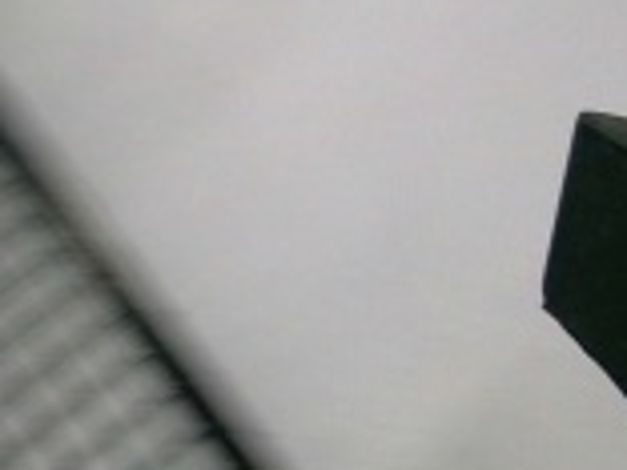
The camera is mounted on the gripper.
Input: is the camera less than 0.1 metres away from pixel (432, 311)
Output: Nope.
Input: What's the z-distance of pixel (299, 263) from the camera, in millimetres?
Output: 256 millimetres.
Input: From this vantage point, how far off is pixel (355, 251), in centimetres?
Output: 25.9 centimetres.
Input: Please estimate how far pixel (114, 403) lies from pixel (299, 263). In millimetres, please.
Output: 66 millimetres.
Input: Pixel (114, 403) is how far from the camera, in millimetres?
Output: 238 millimetres.
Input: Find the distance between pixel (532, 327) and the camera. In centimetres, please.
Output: 26.2 centimetres.
